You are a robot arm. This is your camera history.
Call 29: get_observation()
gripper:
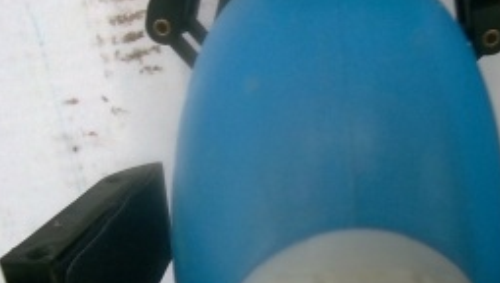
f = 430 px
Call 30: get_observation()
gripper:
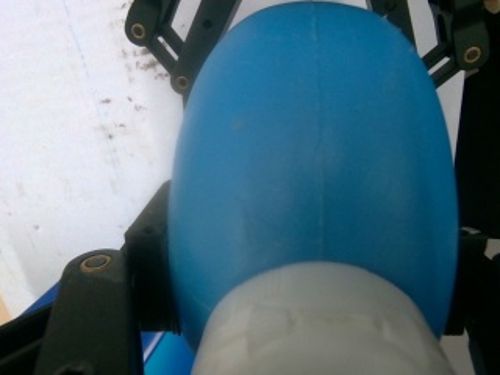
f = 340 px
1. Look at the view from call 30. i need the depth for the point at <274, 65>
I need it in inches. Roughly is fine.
Close to 3 inches.
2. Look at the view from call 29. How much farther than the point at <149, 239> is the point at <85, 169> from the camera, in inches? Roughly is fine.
About 9 inches further away.
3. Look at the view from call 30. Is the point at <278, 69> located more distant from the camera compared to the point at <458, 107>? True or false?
false
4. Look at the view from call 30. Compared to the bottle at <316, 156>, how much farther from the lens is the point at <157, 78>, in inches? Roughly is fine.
Looks like 9 inches.
